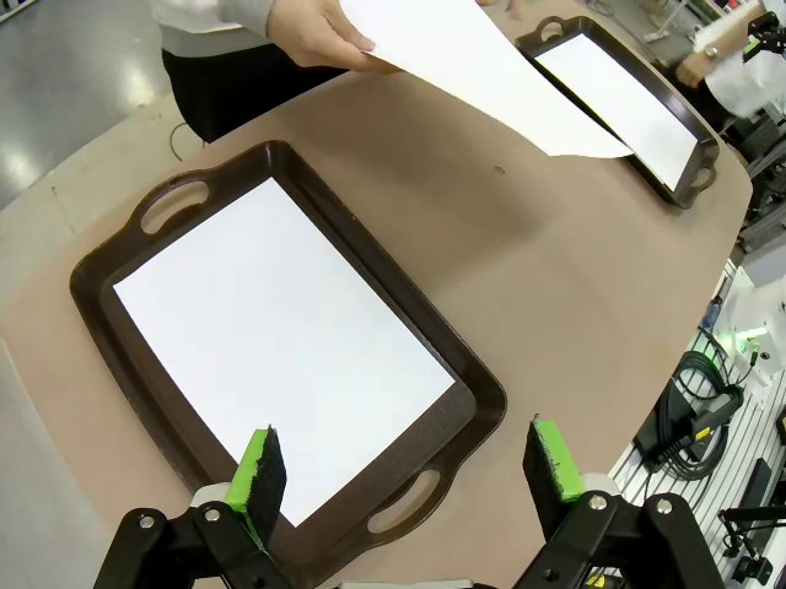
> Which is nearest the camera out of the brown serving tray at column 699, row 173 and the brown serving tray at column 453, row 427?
the brown serving tray at column 453, row 427
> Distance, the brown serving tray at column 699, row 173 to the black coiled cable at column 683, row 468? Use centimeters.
roughly 52.4 centimeters
